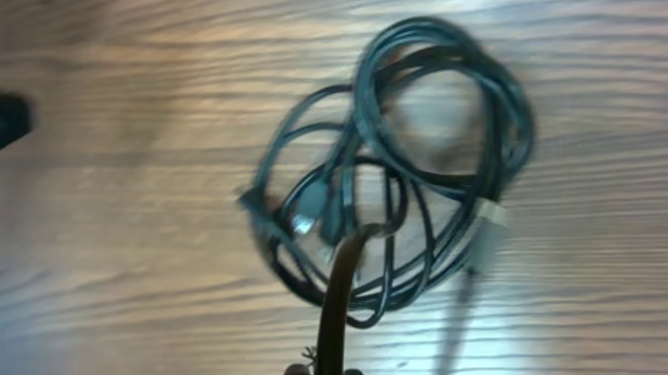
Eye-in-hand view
Tell me the distance from the camera to point (491, 229). A rough figure will do.
Answer:
11 inches
Estimate the distance between the camera and point (359, 8). A rough figure will do.
Answer:
11 inches
Estimate the distance between the camera and point (593, 150). A rough figure will do.
Answer:
10 inches
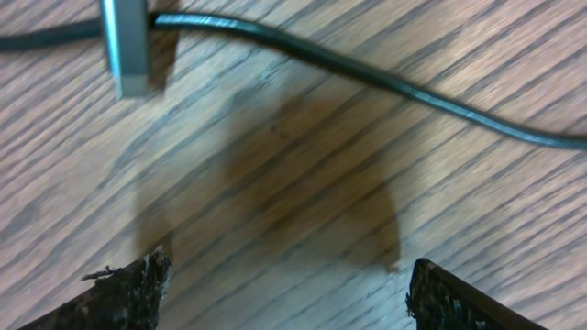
Tell me the distance from the camera to the silver plug at (127, 46). A rough figure will do.
Answer:
3 inches
Estimate the distance between the camera and point (549, 205). A rough figure will do.
Answer:
4 inches
Estimate the distance between the camera and point (48, 143). A rough figure will do.
Answer:
4 inches
